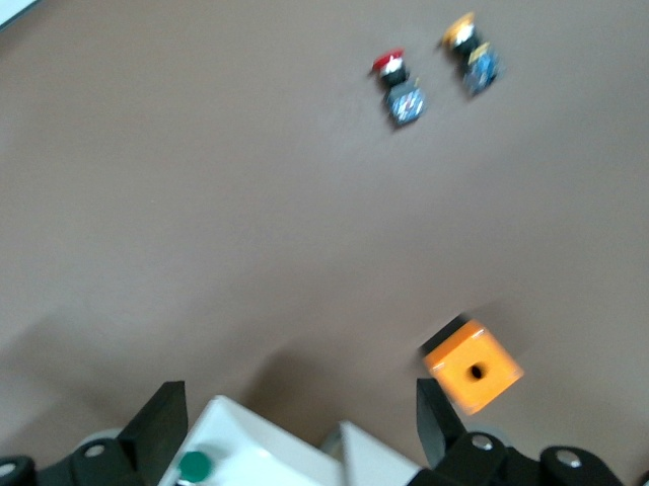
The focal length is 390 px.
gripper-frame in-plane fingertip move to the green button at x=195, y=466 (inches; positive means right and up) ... -5.0, -8.1
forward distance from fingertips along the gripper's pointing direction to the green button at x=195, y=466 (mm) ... 232
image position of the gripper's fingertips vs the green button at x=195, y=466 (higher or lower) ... higher
